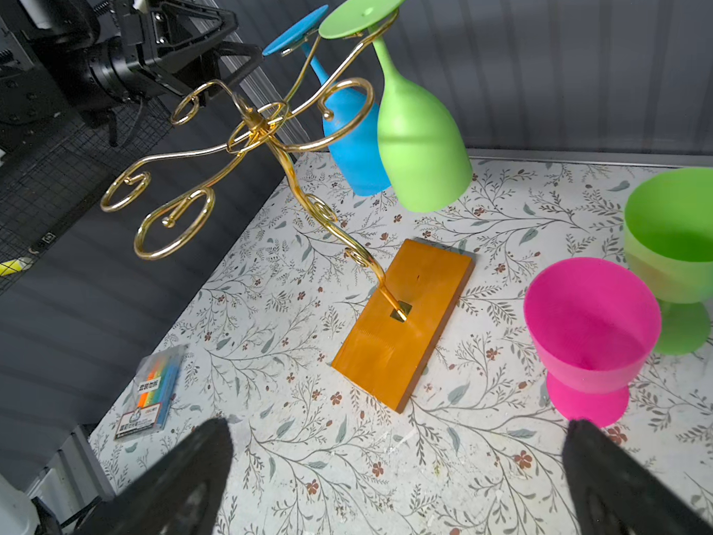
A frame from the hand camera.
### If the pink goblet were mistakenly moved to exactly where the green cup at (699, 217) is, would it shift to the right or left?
Right

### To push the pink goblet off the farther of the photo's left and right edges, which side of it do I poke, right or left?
Right

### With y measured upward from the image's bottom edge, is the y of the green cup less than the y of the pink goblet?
No

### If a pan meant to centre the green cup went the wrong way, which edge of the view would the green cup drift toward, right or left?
Right

